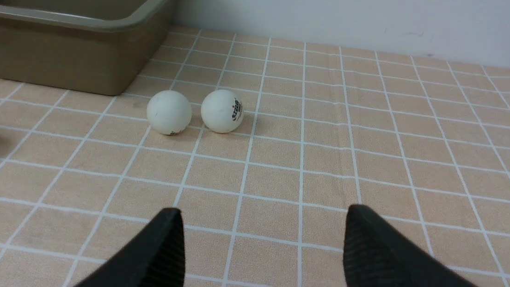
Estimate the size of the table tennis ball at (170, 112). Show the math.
Actual size ~ 4.0 cm
Edges: (146, 112), (192, 112)
Size in pixels = 192 - 146 = 46 px
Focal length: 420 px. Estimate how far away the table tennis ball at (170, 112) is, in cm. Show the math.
Distance from the camera = focal length * actual size / size in pixels = 420 * 4.0 / 46 = 36.5 cm
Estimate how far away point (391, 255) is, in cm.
8.7
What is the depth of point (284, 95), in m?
0.462
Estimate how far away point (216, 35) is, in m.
0.572
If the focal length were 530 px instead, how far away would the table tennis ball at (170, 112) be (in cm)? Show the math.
Distance from the camera = focal length * actual size / size in pixels = 530 * 4.0 / 46 = 46.1 cm
